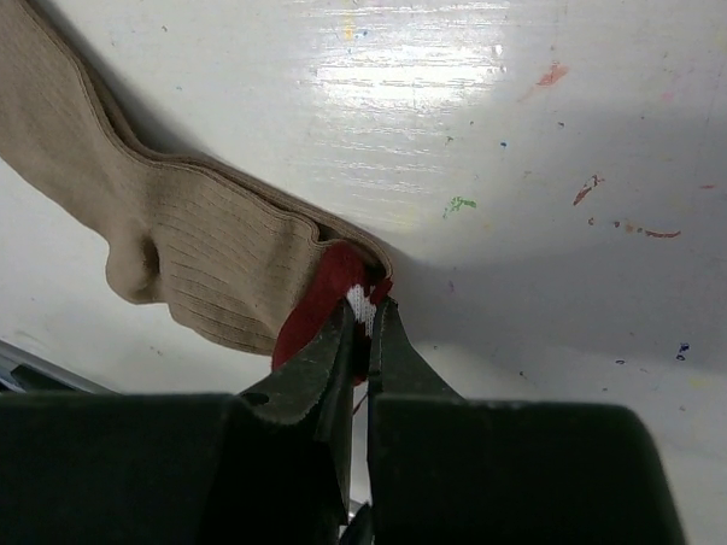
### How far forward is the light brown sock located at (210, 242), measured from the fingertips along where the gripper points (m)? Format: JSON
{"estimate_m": 0.033}

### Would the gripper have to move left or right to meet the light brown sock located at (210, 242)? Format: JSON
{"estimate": "left"}

